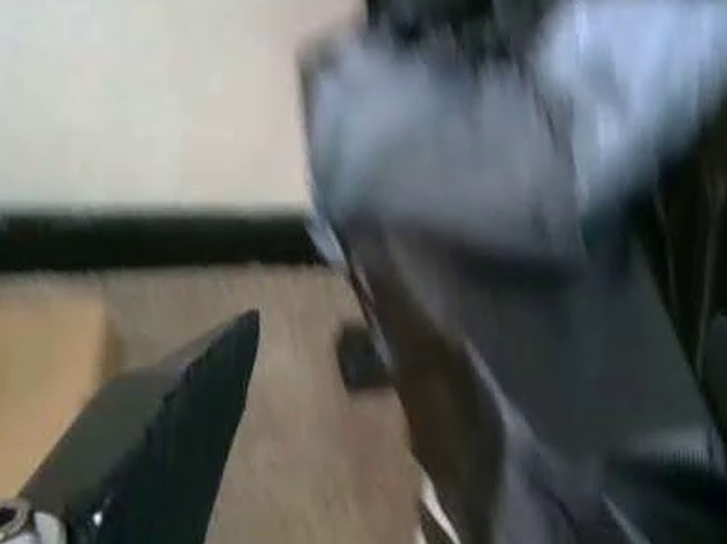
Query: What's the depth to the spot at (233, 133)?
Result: It's about 52.2cm away.
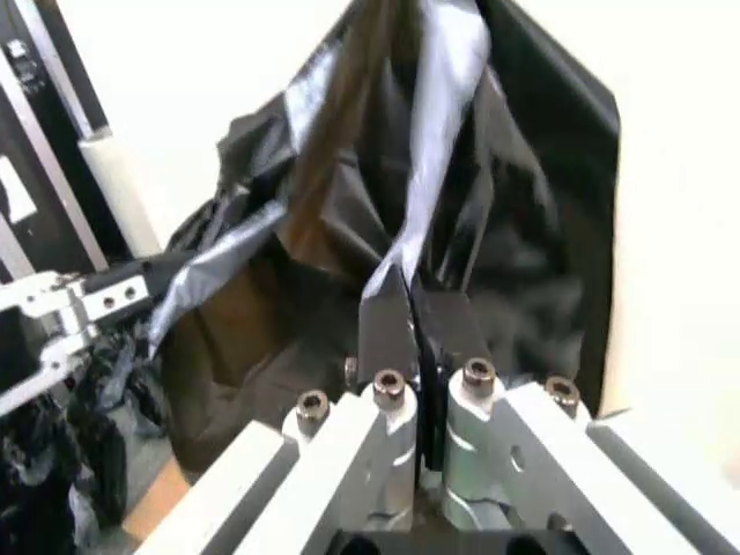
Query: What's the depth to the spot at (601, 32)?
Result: It's about 31.6cm away.
